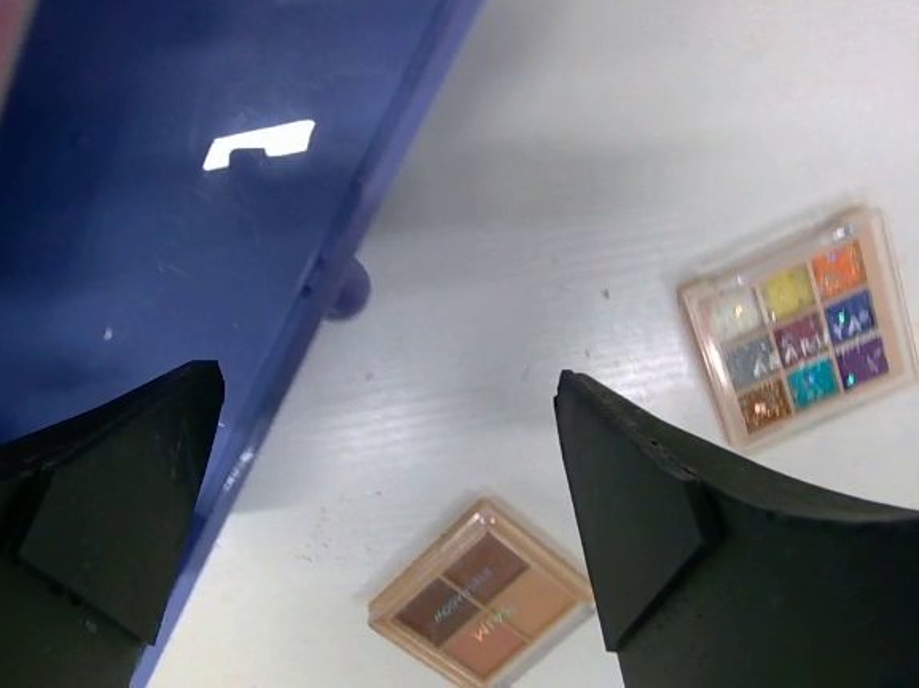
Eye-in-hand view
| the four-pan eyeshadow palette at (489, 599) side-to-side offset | right: 3.8 centimetres |
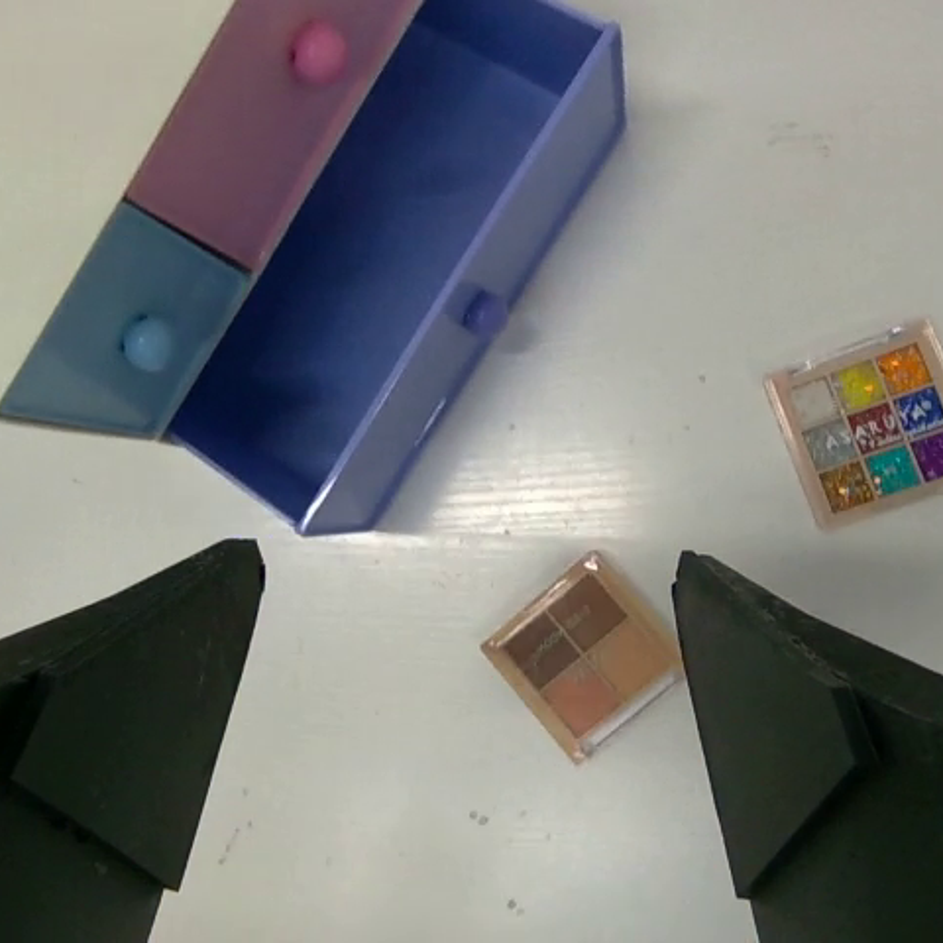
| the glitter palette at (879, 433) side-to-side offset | right: 16.8 centimetres |
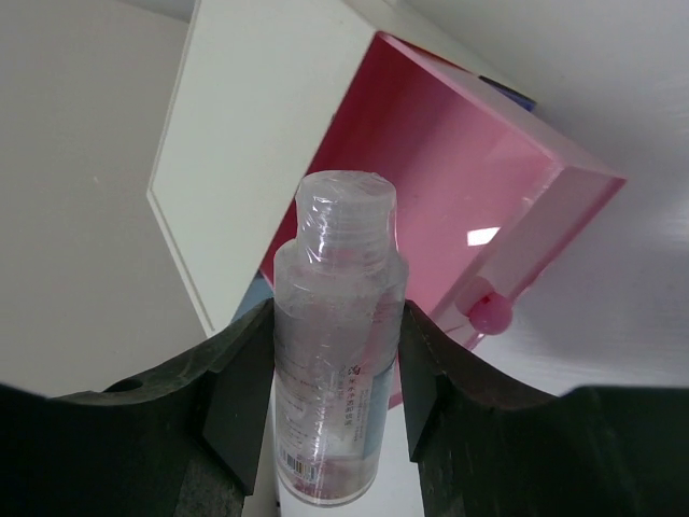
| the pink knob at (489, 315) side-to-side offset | right: 6.5 centimetres |
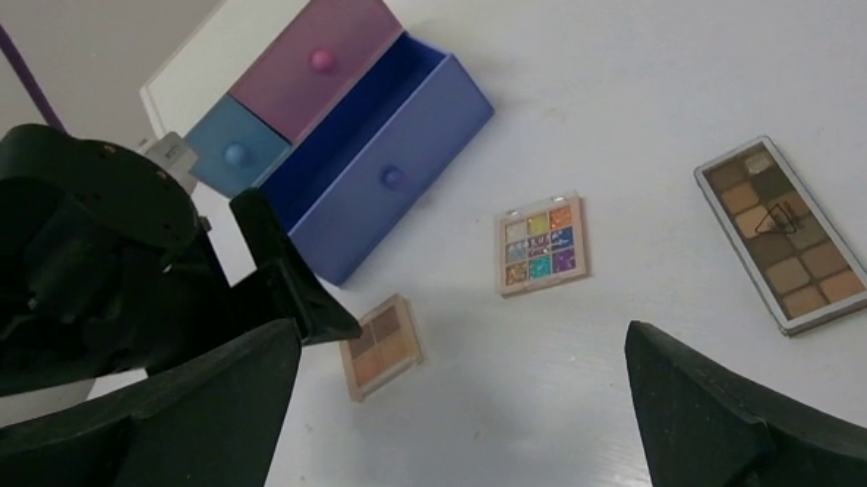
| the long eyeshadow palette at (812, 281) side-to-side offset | right: 19.2 centimetres |
